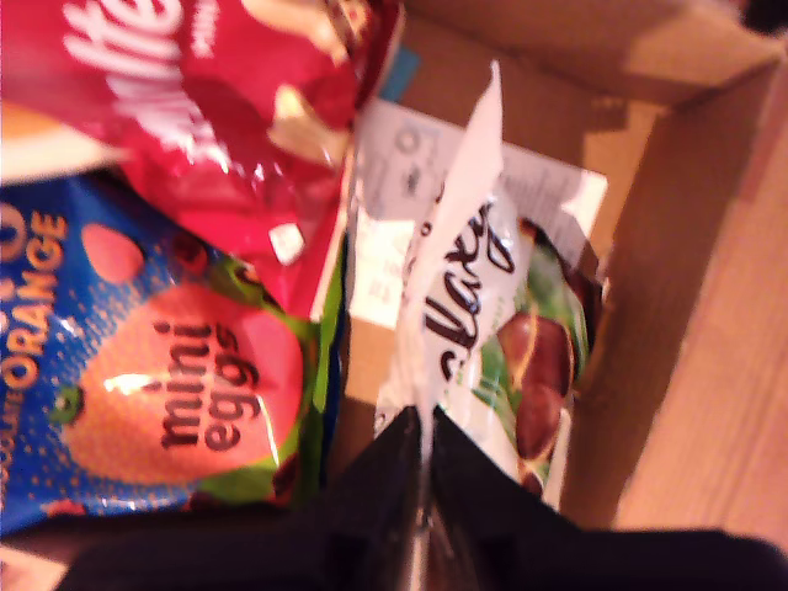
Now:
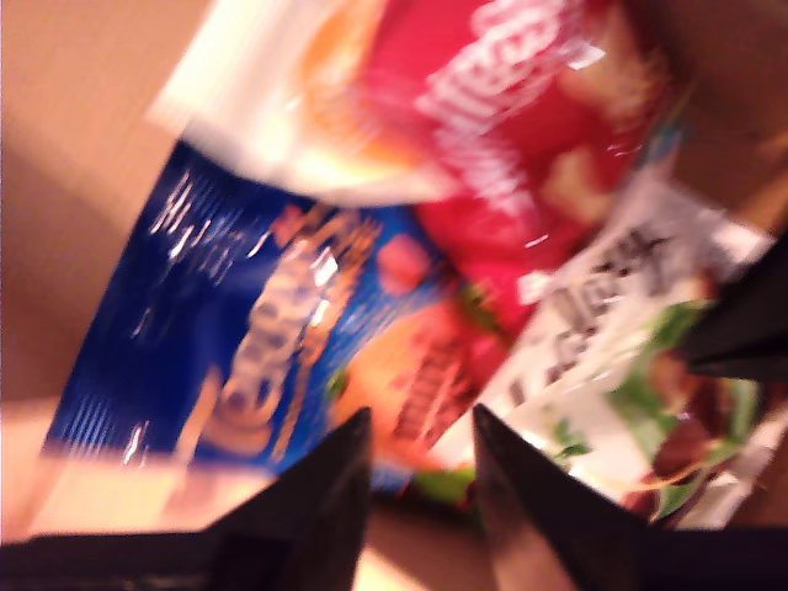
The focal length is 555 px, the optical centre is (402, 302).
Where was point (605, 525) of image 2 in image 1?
on the gripper
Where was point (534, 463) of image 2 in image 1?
on the gripper
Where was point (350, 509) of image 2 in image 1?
on the gripper
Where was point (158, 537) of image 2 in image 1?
on the gripper
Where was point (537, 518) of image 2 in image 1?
on the gripper
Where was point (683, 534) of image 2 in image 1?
on the gripper
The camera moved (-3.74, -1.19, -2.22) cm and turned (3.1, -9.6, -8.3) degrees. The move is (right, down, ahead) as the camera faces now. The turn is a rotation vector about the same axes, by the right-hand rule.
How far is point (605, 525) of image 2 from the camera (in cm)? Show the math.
In image 1: it moves with the camera, so can't triangulate
Estimated depth ≈ 8.0 cm
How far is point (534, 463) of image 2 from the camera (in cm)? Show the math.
In image 1: it moves with the camera, so can't triangulate
Estimated depth ≈ 10.0 cm
